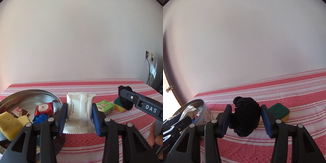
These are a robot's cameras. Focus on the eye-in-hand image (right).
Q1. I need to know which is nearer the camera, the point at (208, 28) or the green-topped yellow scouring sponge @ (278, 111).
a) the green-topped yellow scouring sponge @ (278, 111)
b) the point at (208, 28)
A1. a)

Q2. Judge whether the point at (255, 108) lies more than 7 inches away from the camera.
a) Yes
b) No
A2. b)

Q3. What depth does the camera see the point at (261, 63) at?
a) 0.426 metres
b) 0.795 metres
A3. a)

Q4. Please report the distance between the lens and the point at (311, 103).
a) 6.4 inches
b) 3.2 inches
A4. a)

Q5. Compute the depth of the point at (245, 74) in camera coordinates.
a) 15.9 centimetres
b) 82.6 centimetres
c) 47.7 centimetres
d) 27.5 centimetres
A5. c)

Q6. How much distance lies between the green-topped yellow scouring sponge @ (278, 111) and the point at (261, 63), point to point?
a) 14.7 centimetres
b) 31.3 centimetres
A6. b)

